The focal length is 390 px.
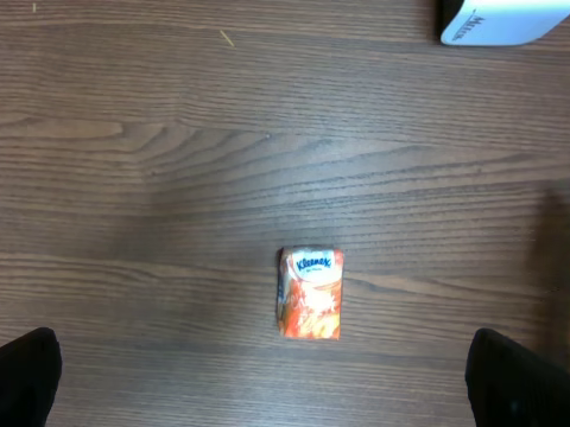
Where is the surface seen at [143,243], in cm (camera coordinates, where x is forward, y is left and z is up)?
(34.0, 12.8, -2.7)

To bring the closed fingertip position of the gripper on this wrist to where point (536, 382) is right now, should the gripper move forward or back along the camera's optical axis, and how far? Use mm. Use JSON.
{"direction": "back", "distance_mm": 22}

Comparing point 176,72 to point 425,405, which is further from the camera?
point 425,405

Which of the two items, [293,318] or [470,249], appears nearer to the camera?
[293,318]

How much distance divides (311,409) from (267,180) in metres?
0.215

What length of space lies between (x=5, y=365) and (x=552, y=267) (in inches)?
16.86

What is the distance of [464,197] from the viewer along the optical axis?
1.195 ft

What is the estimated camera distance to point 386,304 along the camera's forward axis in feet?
1.181

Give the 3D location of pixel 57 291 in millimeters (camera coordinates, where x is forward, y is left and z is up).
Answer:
(334, 207, -71)

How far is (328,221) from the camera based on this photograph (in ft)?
1.160

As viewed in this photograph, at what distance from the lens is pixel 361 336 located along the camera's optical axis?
0.359 m

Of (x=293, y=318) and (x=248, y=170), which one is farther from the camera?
(x=248, y=170)

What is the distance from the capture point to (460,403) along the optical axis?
0.368 meters

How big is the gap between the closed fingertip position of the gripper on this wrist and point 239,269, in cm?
25.6

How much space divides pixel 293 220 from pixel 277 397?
6.48 inches

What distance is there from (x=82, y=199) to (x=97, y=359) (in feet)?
0.482

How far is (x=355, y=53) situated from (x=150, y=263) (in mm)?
265

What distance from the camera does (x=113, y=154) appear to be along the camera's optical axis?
33.6 centimetres

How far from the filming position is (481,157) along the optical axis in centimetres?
36.5

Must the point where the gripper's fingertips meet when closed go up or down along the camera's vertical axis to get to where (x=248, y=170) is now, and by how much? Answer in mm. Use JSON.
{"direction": "up", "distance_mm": 73}

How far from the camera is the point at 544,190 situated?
1.216 ft

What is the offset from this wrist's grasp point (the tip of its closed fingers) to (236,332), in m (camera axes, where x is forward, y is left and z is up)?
(0.254, 0.036, -0.075)

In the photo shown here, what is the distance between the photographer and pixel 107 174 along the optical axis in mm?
336

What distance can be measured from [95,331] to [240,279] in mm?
141

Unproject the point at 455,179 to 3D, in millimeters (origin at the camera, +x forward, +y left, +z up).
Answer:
(363, -155, 31)
